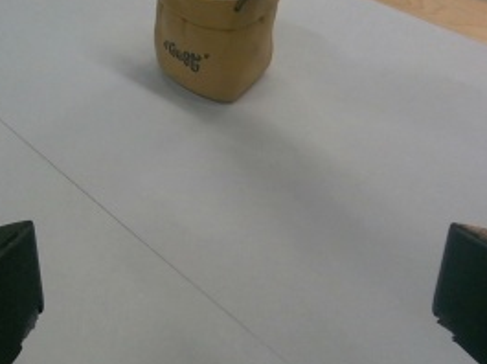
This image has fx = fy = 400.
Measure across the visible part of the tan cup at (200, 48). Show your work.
Actual span ~ 8.2 cm
Edges: (155, 48), (272, 48)
Span in pixels = 272 - 155 = 117 px
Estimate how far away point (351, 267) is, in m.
0.218
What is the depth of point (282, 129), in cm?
27.3
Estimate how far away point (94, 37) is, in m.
0.334
